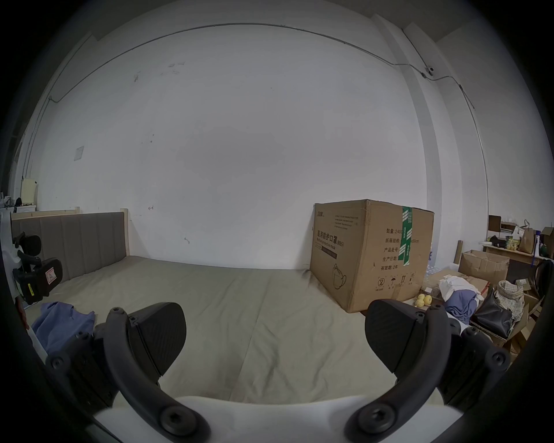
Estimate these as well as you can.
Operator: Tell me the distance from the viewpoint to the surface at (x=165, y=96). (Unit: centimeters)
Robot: 93.6 cm
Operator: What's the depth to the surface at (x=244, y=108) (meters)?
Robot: 1.055 m
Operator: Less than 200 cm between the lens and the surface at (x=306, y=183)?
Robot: yep
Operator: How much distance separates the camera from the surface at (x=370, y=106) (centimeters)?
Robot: 116.2 cm
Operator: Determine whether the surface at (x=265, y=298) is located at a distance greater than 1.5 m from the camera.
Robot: nope
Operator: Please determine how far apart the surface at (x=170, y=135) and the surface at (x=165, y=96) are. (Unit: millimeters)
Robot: 466 mm
